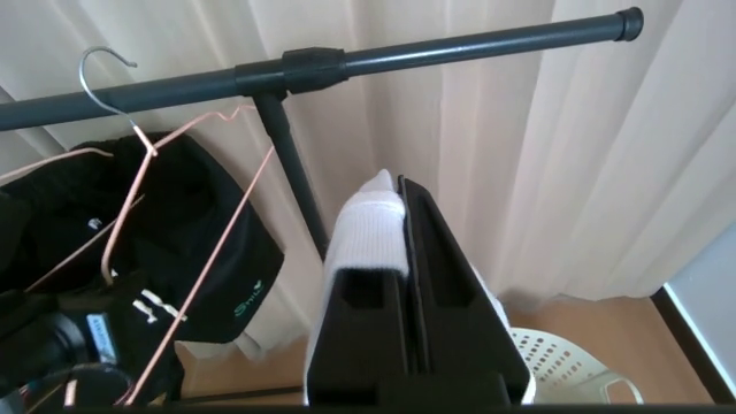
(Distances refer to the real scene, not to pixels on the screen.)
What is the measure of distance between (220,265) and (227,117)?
0.26 m

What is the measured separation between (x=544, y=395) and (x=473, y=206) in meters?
0.71

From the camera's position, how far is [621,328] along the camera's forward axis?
131.1 centimetres

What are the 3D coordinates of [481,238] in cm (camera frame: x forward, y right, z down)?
(97.4, 30.0, 8.8)

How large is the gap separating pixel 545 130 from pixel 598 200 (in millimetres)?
302

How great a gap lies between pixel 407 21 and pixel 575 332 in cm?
126.7

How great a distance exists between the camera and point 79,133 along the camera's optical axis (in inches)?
24.61

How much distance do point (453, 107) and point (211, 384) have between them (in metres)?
1.26

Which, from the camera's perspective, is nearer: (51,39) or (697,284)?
(51,39)

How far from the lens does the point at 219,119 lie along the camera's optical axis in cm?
63.8

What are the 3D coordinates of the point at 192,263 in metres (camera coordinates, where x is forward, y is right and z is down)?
(0.630, -0.291, 0.100)

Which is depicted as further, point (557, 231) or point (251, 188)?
point (557, 231)

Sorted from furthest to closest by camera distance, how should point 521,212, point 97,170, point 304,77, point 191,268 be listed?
point 521,212, point 191,268, point 97,170, point 304,77

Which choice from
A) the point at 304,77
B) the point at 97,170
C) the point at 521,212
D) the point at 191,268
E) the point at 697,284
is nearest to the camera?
the point at 304,77

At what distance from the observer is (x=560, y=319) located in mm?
1356

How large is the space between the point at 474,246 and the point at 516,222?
0.473 feet

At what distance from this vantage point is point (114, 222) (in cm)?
52.9

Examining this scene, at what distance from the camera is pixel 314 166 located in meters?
0.71

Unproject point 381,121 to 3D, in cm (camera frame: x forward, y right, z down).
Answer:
(69.1, 2.9, -15.2)

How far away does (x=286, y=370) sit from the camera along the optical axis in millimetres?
1335

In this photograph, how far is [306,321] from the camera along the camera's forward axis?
1222 mm

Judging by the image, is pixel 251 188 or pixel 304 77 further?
pixel 251 188

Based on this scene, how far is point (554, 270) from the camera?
3.756ft
